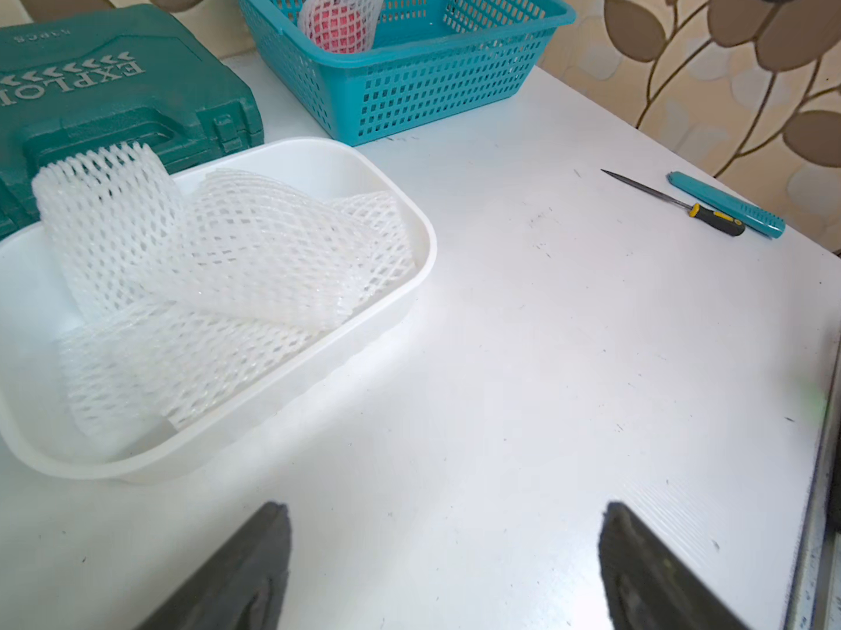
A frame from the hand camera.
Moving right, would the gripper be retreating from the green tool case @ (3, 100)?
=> yes
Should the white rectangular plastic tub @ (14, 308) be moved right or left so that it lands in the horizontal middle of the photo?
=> right
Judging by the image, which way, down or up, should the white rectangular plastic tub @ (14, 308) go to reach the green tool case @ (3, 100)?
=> up
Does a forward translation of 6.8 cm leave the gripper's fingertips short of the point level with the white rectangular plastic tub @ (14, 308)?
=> yes
